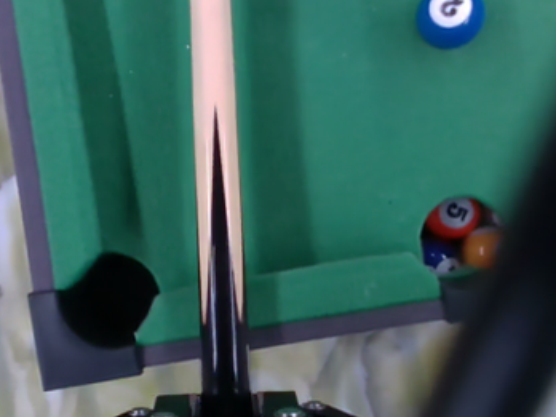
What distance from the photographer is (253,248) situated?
295 millimetres

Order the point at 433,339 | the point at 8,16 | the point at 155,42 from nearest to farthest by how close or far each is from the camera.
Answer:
1. the point at 8,16
2. the point at 155,42
3. the point at 433,339

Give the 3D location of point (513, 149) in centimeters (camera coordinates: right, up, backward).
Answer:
(9.3, 2.3, -29.5)

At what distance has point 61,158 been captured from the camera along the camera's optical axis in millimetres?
273

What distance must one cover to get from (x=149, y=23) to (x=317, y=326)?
0.456ft

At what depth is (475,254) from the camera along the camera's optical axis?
1.046ft

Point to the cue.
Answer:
(213, 99)

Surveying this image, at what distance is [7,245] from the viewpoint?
34.4 centimetres

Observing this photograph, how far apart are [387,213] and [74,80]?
0.135 m

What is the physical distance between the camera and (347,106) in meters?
0.297

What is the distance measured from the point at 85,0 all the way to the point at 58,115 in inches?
2.02

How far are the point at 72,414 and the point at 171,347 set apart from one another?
0.103 meters

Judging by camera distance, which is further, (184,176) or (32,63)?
(184,176)

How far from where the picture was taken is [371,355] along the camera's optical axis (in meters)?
0.352

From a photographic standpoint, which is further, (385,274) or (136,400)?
(136,400)

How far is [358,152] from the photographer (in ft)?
0.975

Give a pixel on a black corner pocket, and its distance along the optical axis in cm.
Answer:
[114, 299], 28.8 cm

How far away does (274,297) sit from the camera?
0.279 m

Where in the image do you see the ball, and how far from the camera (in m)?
[449, 15], 0.275 m

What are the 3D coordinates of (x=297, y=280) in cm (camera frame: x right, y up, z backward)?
(0.8, -2.8, -28.0)
